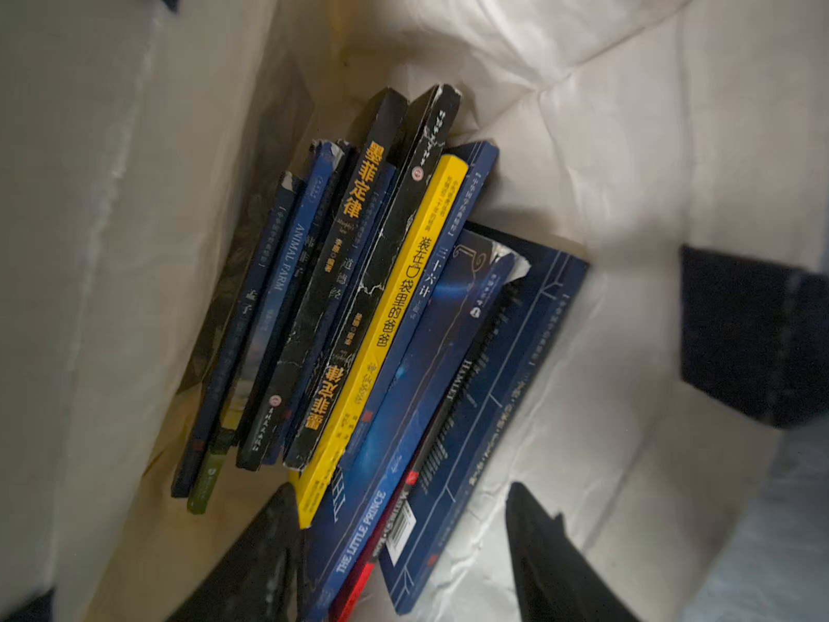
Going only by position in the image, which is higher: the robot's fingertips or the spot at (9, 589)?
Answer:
In the image, the robot's fingertips appear higher than the spot at (9, 589).
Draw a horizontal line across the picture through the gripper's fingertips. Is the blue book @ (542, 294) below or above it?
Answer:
The blue book @ (542, 294) appears above the gripper's fingertips in the picture.
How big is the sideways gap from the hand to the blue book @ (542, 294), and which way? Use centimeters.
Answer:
Roughly 6.4 centimeters to the right for the blue book @ (542, 294).
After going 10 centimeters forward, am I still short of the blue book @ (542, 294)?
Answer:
no
